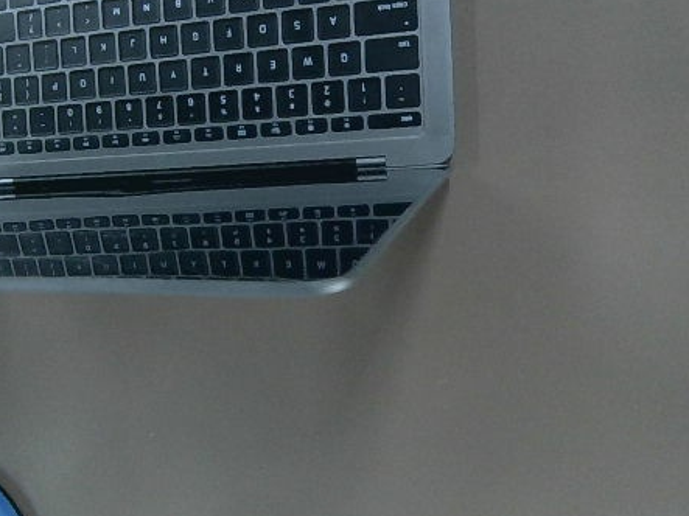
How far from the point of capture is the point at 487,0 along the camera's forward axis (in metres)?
0.339

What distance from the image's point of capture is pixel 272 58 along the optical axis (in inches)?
14.23

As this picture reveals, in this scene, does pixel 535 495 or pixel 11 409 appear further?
pixel 11 409

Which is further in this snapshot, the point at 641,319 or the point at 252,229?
the point at 641,319

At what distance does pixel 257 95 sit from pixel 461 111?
0.104m

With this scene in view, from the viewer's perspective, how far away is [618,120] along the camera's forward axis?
33.0 centimetres

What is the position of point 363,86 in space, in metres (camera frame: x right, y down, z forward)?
(0.009, -0.085, 0.351)

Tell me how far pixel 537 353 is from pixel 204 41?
231 millimetres

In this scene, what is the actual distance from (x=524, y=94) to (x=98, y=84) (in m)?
0.228

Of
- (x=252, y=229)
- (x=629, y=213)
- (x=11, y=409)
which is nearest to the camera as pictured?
(x=252, y=229)

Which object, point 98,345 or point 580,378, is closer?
point 580,378

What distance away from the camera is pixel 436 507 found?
0.372 metres

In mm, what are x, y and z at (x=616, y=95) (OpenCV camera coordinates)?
(124, -75, 329)

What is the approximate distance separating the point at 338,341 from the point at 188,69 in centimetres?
16.4

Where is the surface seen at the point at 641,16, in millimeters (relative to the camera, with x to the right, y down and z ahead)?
(134, -109, 323)

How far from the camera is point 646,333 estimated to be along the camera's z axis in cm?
33.7

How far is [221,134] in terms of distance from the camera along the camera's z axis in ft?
1.223

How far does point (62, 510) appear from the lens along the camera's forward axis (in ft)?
1.420

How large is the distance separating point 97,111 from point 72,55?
0.035m

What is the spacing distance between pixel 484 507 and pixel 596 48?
0.745 ft

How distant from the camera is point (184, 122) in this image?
0.378 meters

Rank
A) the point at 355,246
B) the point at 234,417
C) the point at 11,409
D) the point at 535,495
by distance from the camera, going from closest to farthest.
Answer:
the point at 355,246, the point at 535,495, the point at 234,417, the point at 11,409

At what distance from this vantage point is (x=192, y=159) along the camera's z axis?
1.242 feet
